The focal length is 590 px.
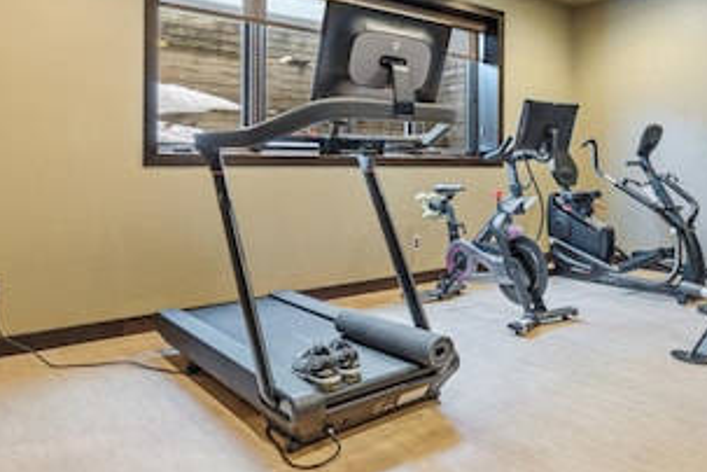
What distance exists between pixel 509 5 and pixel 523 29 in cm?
28

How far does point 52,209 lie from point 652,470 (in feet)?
10.5

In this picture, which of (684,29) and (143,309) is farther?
(684,29)

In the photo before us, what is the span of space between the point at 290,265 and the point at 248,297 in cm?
194

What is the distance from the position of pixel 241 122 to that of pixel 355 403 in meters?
2.56

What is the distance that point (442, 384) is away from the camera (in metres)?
2.59

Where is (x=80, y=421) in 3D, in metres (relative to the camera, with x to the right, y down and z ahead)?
(-1.01, 0.69, 2.62)

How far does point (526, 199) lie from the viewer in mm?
3876

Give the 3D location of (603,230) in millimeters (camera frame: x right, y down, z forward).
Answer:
(2077, -53, 4546)

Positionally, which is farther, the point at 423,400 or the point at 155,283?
the point at 155,283

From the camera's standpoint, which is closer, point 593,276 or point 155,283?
point 155,283

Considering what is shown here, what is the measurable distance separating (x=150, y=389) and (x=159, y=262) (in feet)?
3.56

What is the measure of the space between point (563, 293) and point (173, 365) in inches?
112

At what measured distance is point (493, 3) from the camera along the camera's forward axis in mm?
5140

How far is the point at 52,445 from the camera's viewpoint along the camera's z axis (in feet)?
7.96

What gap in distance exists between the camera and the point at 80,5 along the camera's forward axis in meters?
3.47

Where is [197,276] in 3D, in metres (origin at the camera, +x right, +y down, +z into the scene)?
(-0.92, 0.22, 3.98)

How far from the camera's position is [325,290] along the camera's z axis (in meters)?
4.49

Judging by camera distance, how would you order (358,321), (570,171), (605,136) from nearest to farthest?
(358,321), (570,171), (605,136)

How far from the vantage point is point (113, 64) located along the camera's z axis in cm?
360

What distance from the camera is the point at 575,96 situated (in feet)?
19.0

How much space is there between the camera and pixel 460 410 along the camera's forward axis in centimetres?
247

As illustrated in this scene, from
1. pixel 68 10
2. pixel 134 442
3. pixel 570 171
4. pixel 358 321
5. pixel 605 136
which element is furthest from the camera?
pixel 605 136
